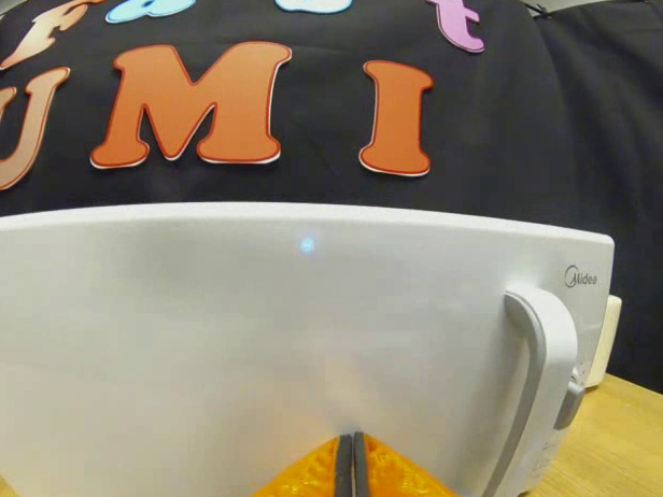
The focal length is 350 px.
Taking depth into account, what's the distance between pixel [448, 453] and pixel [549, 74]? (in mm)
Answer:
1174
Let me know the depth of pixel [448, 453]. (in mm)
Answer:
136
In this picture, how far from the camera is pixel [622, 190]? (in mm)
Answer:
667
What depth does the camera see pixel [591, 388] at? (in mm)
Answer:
375
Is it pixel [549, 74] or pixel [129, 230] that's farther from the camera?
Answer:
pixel [549, 74]
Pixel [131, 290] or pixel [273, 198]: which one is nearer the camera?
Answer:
pixel [131, 290]
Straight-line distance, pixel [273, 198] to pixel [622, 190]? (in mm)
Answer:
883
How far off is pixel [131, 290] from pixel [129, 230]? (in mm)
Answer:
26
